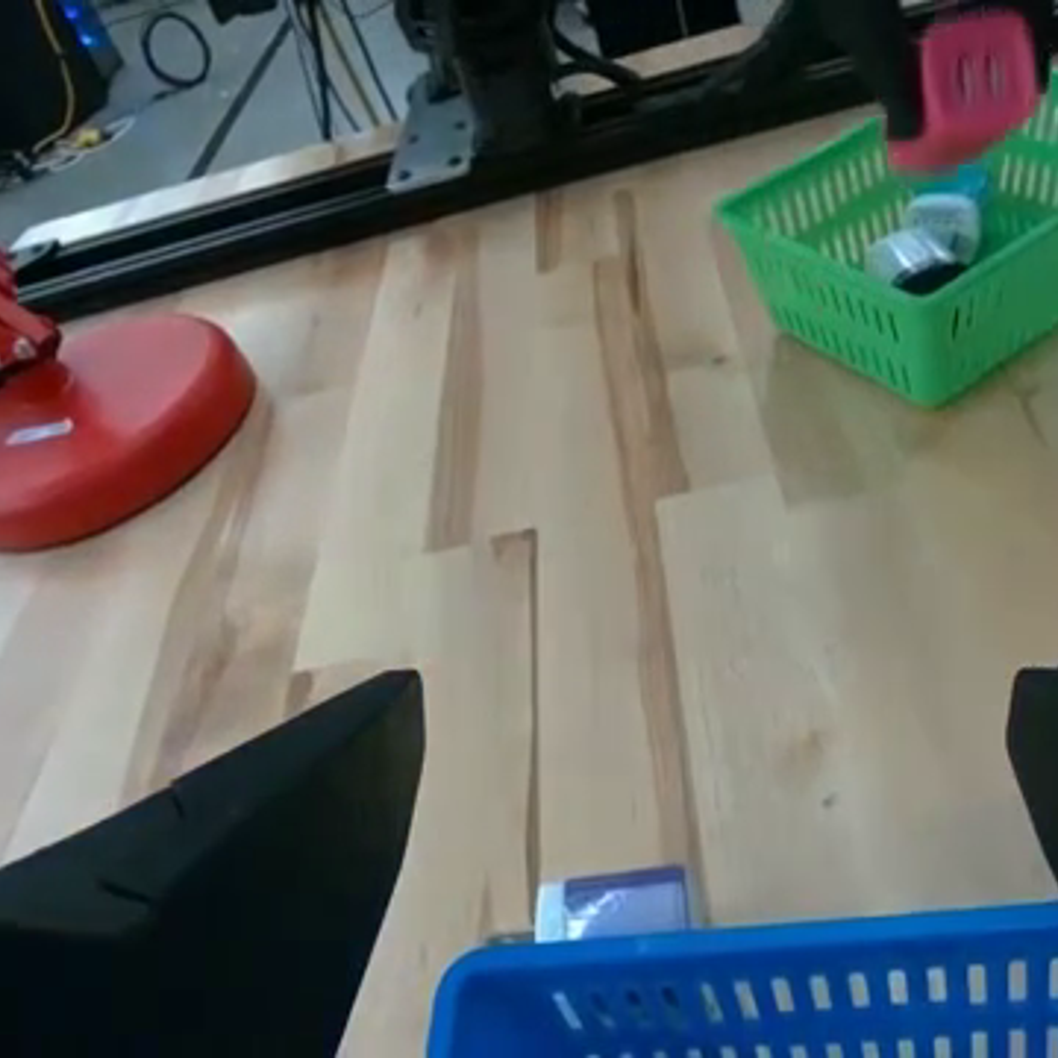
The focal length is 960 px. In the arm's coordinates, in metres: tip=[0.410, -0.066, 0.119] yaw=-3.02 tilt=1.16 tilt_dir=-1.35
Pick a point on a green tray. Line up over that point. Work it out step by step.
Green tray: pixel (983, 213)
Spot straight below the gripper: (803, 976)
Error right in the picture ≈ 0.114 m
Error up in the picture ≈ 0.323 m
Picture right, in the arm's axes = (cos(yaw), sin(yaw)) = (cos(-3.02), sin(-3.02)) = (-0.993, -0.121)
Picture up, in the arm's axes = (-sin(yaw), cos(yaw)) = (0.121, -0.993)
Move = error right * picture right + error up * picture up = 0.114 * (-0.993, -0.121) + 0.323 * (0.121, -0.993) = (-0.074, -0.335) m
Target = tip + move = (0.410, -0.066) + (-0.074, -0.335) = (0.336, -0.401) m
Distance to move = sqrt((-0.074)^2 + (-0.335)^2) = 0.343 m
Lined up already (within 0.02 m)? 0.343 >= 0.02, so no
